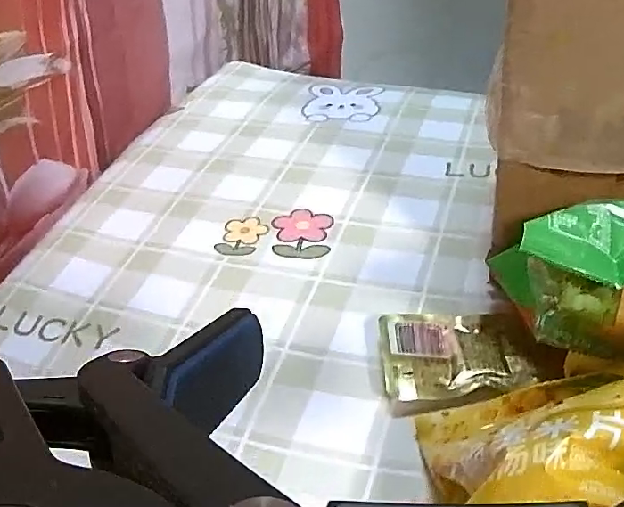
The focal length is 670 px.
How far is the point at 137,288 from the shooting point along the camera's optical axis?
1.353 ft

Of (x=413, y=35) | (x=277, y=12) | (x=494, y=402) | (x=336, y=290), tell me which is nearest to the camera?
(x=494, y=402)

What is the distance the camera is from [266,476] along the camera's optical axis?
300mm

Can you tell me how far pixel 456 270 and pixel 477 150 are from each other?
15.0 centimetres

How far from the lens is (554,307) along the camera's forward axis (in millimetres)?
279

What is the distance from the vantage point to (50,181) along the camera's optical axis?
52.2 centimetres

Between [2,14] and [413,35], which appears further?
[413,35]

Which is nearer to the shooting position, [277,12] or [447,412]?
[447,412]

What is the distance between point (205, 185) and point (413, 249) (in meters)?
0.171

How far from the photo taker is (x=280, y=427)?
322 millimetres

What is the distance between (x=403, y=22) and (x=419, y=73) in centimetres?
13.0

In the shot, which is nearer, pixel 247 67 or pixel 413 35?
pixel 247 67

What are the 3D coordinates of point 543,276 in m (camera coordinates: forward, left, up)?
(0.265, -0.095, -0.011)

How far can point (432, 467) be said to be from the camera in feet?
0.931

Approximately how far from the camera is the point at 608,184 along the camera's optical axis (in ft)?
1.010

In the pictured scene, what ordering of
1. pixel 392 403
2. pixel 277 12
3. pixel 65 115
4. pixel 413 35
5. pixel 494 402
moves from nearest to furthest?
pixel 494 402
pixel 392 403
pixel 65 115
pixel 277 12
pixel 413 35

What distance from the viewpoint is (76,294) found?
0.411m

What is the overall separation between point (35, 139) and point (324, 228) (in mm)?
246

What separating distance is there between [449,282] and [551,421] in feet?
0.569

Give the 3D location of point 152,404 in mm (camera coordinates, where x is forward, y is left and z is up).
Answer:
(91, 23, -21)

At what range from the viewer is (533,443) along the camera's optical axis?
0.709 ft

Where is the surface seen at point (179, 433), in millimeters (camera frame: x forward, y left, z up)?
(83, 18, -23)

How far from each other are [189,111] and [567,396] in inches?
17.63
